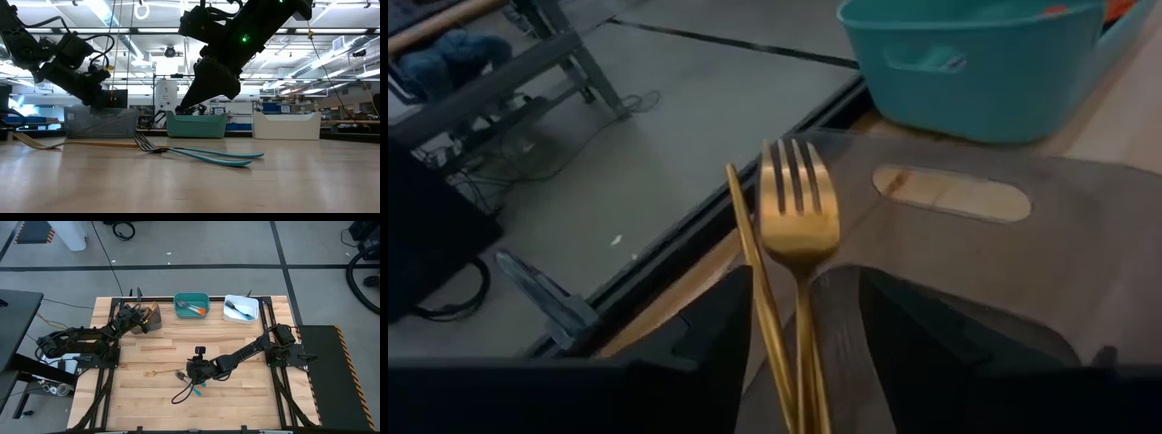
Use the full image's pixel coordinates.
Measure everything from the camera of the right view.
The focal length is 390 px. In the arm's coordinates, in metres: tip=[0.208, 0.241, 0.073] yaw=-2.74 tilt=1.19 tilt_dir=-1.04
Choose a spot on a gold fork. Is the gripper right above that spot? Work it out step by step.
Gold fork: at (799, 229)
Spot straight below the gripper: (860, 401)
Gap right in the image ≈ -0.003 m
Gap up in the image ≈ 0.022 m
Image right, in the arm's axes = (cos(yaw), sin(yaw)) = (cos(-2.74), sin(-2.74)) = (-0.920, -0.391)
Image up, in the arm's axes = (-sin(yaw), cos(yaw)) = (0.391, -0.920)
Move = gap right * image right + gap up * image up = -0.003 * (-0.920, -0.391) + 0.022 * (0.391, -0.920) = (0.011, -0.019) m
Goal = tip + move = (0.208, 0.241) + (0.011, -0.019) = (0.219, 0.222) m
Length of the move = sqrt(0.011^2 + (-0.019)^2) = 0.022 m
Lined up (within 0.02 m)? 0.022 >= 0.02, so no
